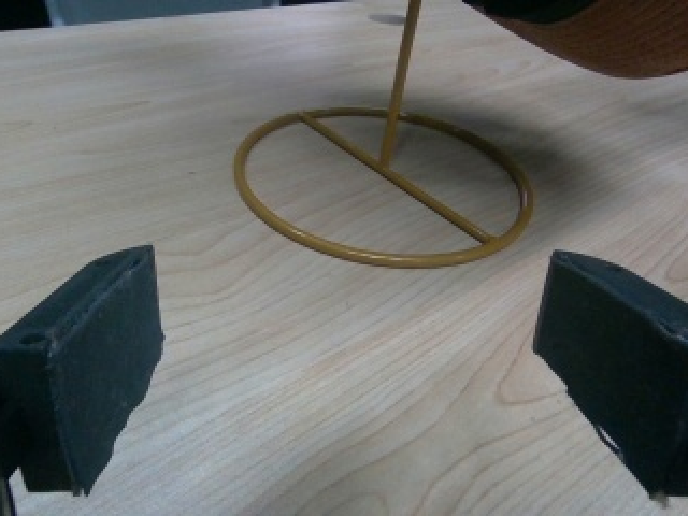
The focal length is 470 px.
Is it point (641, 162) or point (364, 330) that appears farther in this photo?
point (641, 162)

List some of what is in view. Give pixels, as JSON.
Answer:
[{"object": "post", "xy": [403, 74]}]

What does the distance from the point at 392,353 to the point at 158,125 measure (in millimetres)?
210

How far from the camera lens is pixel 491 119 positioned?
13.49 inches

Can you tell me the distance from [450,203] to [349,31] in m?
0.311

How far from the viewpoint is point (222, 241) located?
0.206 meters

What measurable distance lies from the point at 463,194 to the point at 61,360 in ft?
0.757

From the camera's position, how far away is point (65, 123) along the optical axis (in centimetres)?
27.3

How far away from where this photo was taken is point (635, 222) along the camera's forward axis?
0.843 ft

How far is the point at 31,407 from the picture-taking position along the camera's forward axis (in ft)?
0.194

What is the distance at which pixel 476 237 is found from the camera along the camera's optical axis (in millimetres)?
230

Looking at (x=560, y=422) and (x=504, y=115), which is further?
(x=504, y=115)

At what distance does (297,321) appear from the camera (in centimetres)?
17.6

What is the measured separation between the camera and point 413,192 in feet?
0.831

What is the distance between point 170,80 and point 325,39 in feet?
0.581

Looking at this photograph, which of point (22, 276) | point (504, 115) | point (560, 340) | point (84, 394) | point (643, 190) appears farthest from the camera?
point (504, 115)

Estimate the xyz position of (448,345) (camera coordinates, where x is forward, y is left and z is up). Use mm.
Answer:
(177, -38, -32)

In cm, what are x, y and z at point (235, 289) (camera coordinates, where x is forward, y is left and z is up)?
(18.5, 4.4, -1.3)
